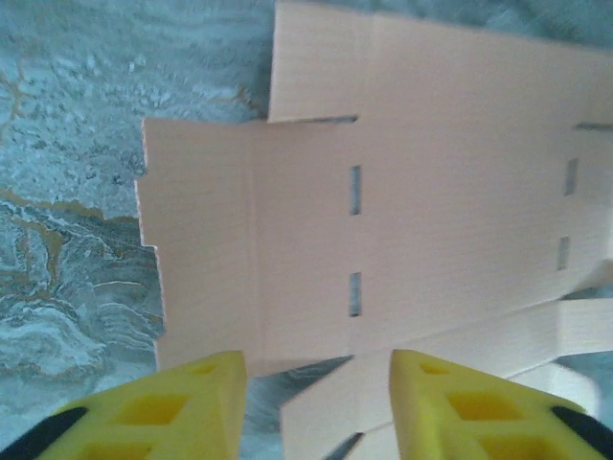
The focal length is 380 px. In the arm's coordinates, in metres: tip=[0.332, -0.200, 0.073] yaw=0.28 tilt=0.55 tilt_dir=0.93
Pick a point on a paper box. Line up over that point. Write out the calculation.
Paper box: at (431, 192)
Going straight down, the gripper lands at: (250, 305)
Gap right in the picture ≈ 0.087 m
Gap up in the picture ≈ 0.042 m
Picture right, in the arm's axes = (cos(yaw), sin(yaw)) = (cos(0.28), sin(0.28)) = (0.961, 0.276)
Picture up, in the arm's axes = (-sin(yaw), cos(yaw)) = (-0.276, 0.961)
Move = gap right × picture right + gap up × picture up = 0.087 × (0.961, 0.276) + 0.042 × (-0.276, 0.961) = (0.072, 0.064) m
Goal = tip + move = (0.332, -0.200) + (0.072, 0.064) = (0.404, -0.136) m
Distance to move = √(0.072² + 0.064²) = 0.096 m
Lined up before the move (within 0.02 m)? 0.096 ≥ 0.02, so no
